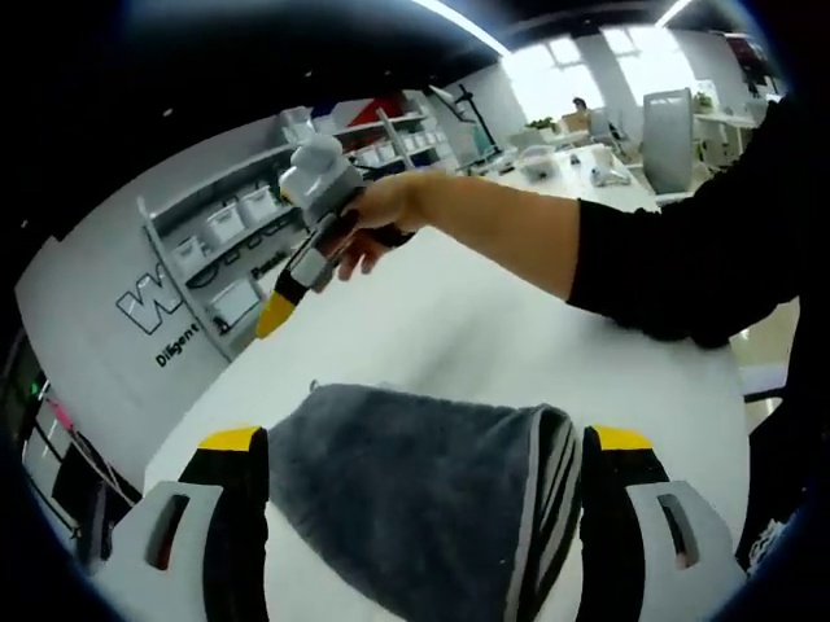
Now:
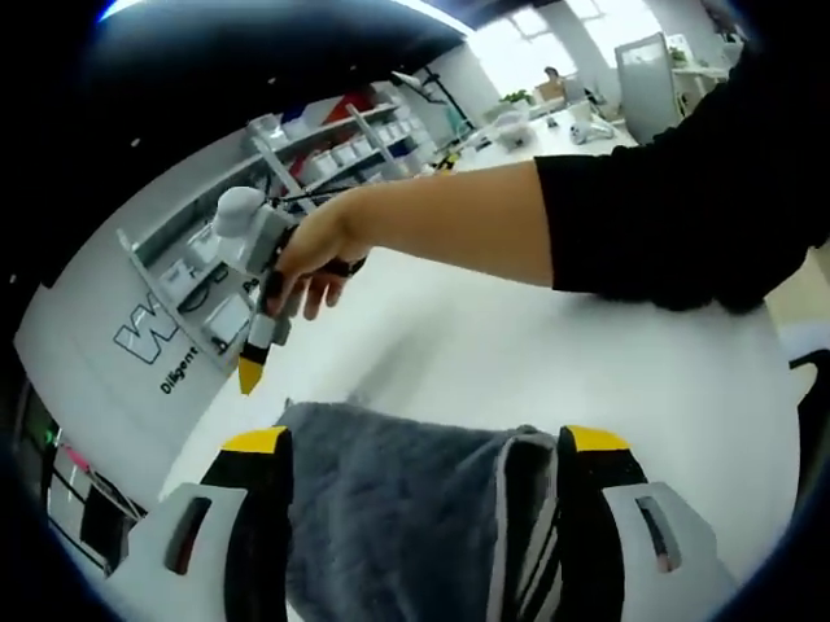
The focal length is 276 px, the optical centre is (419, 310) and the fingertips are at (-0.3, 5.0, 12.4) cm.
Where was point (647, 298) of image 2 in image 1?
[641, 327]
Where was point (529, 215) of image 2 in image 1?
[565, 238]
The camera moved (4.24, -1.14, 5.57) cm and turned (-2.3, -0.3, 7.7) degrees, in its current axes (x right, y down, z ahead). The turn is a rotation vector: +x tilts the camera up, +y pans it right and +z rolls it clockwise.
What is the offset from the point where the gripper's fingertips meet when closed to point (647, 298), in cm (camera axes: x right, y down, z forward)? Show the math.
Same point in image 1: (641, 327)
Lens distortion: too large to triangulate
Estimated depth ≈ 16.0 cm
Right of the camera ≈ 17.8 cm
Down from the camera ≈ -0.9 cm
Offset = (right, down, depth) − fingertips = (17.8, -0.9, 16.0) − (-0.3, 5.0, 12.4) = (18.1, -5.9, 3.6) cm
Between the fingers? no
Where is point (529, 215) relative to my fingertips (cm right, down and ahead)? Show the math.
Same point in image 1: (565, 238)
Lens distortion: too large to triangulate
Estimated depth ≈ 16.9 cm
Right of the camera ≈ 7.5 cm
Down from the camera ≈ -6.5 cm
Offset = (right, down, depth) − fingertips = (7.5, -6.5, 16.9) − (-0.3, 5.0, 12.4) = (7.8, -11.5, 4.5) cm
Between the fingers? no
